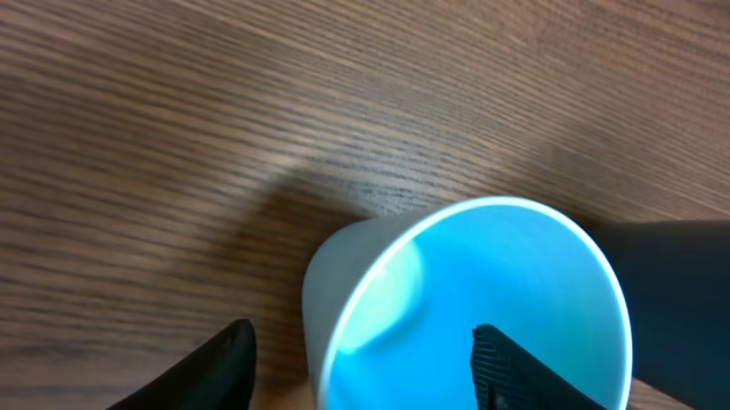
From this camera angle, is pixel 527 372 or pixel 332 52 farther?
pixel 332 52

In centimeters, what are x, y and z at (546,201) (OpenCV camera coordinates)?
(9.1, -0.3, 18.5)

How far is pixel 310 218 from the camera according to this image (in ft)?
0.488

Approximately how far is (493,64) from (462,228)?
0.095 metres

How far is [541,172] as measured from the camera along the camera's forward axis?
0.183m

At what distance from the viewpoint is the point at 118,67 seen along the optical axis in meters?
0.127

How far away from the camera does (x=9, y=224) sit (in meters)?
0.119

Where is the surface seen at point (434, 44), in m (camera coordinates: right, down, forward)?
(0.030, -0.072, 0.164)

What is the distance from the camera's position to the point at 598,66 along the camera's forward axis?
19.3cm

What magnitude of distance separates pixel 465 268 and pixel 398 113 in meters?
0.071

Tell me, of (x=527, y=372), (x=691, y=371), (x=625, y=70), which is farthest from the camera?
(x=625, y=70)

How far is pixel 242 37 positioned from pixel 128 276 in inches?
3.81

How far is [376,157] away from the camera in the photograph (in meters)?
0.157

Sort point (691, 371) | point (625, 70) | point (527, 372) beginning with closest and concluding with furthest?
point (527, 372) → point (691, 371) → point (625, 70)

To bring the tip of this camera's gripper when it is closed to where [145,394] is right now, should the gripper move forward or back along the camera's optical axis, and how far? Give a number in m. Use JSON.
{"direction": "back", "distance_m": 0.037}

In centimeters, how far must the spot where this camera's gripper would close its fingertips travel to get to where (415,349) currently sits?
5.8

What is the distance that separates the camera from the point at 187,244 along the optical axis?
135 mm

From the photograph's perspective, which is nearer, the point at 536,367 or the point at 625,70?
the point at 536,367

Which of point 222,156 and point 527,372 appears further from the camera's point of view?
point 222,156

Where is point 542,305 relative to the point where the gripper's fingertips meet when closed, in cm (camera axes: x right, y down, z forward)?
(5.1, -0.5, 1.0)

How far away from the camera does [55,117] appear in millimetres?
122

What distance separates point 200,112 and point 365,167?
6.6 centimetres

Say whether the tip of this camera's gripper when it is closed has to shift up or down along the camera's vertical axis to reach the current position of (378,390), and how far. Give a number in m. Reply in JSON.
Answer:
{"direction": "down", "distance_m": 0.030}

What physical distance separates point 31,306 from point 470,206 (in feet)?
0.470

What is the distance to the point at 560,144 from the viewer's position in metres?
0.187

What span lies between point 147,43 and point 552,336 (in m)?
0.162

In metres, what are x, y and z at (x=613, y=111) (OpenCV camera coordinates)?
(0.132, -0.051, 0.197)
